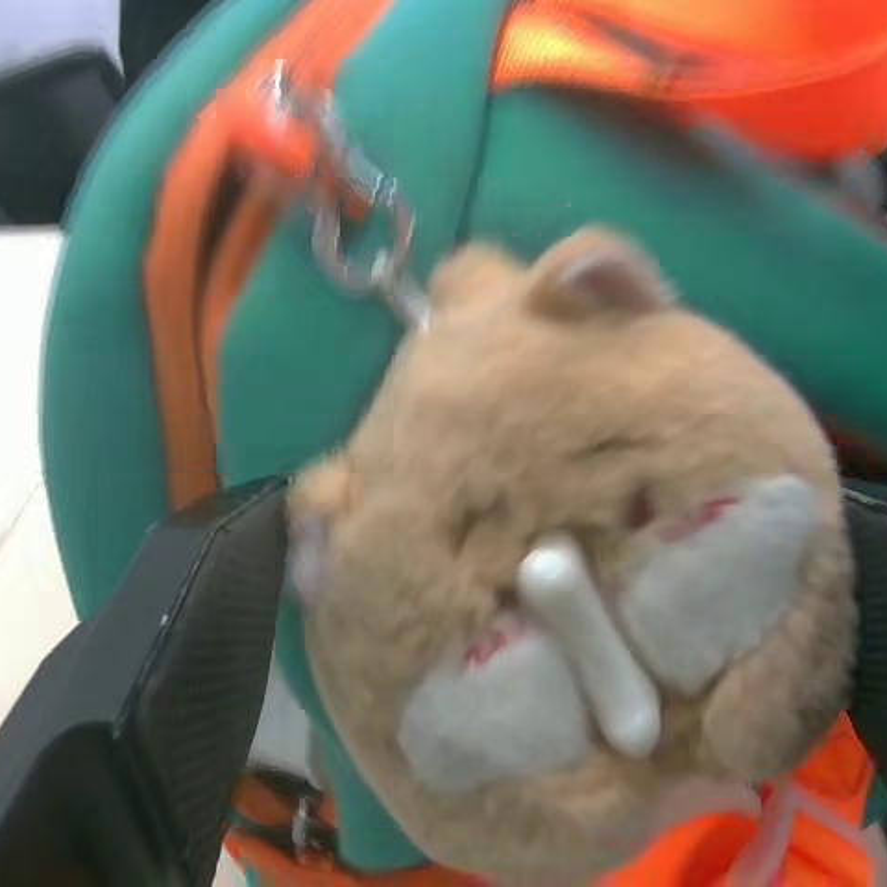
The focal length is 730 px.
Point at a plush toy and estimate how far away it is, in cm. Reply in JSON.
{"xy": [573, 558], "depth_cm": 7.8}
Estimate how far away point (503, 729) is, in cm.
8.0
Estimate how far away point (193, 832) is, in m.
0.067
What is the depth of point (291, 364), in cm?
10.3
